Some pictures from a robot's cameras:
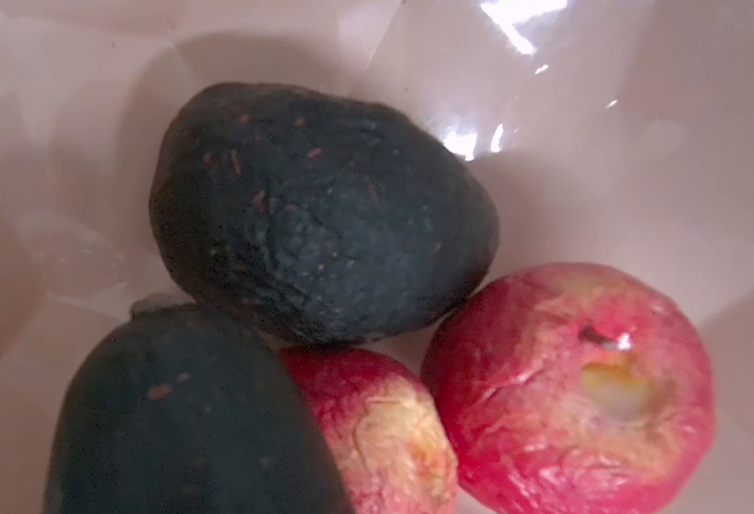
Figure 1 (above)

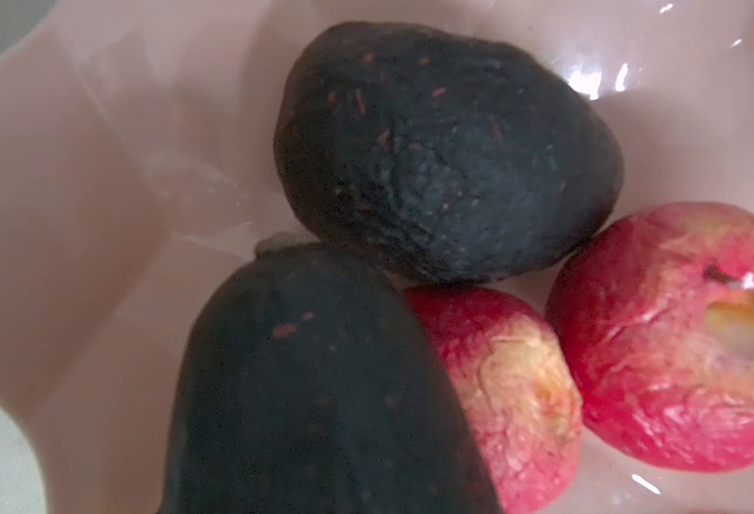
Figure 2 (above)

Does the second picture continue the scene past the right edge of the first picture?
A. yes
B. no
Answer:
B
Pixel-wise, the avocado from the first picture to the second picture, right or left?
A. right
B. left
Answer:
A
